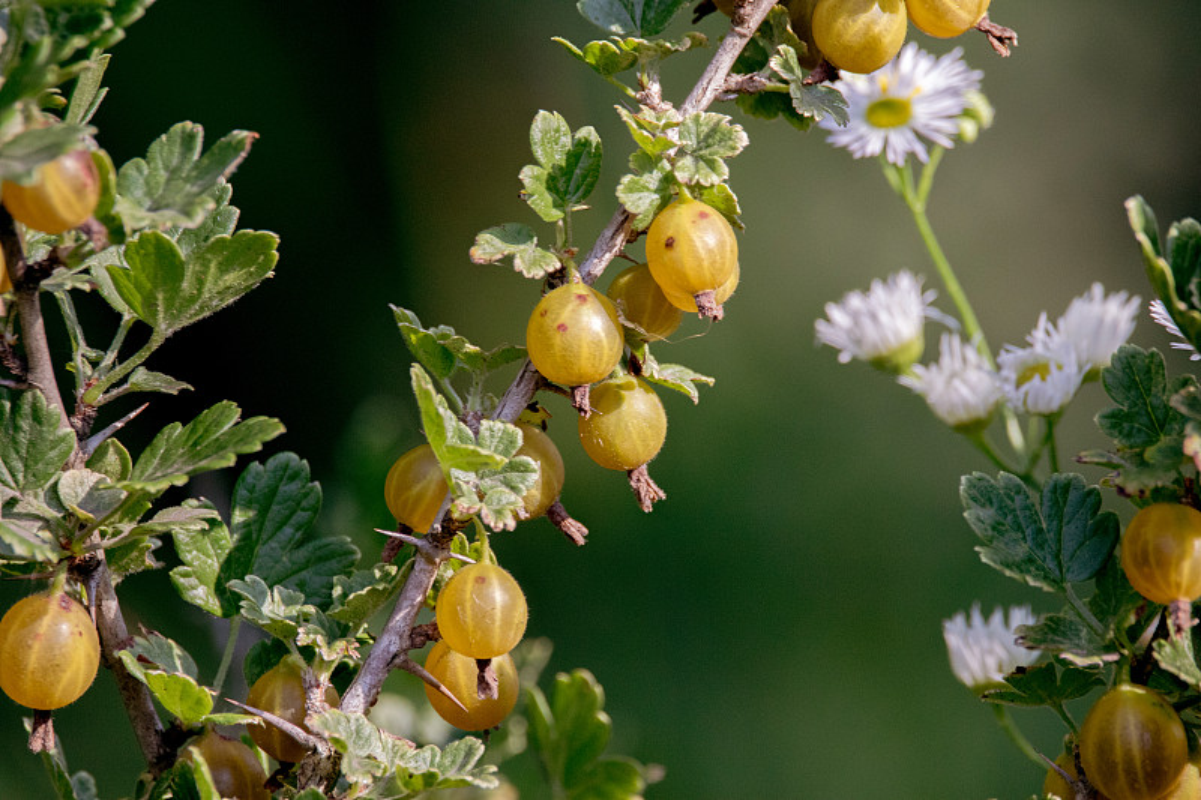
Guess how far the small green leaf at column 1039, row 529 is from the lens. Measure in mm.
The camera is 279 millimeters from the small green leaf at column 1039, row 529.
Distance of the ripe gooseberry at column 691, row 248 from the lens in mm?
That's 253 millimeters.
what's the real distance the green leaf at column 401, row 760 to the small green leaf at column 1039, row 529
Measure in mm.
roughly 111 millimeters
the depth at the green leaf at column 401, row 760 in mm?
Around 245 millimeters.
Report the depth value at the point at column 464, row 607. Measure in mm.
The depth is 245 millimeters.
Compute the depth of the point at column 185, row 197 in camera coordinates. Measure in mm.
230 millimeters or so.
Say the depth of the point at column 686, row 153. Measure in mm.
Estimated at 255 millimeters.
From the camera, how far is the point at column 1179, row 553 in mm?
247 millimeters or so.
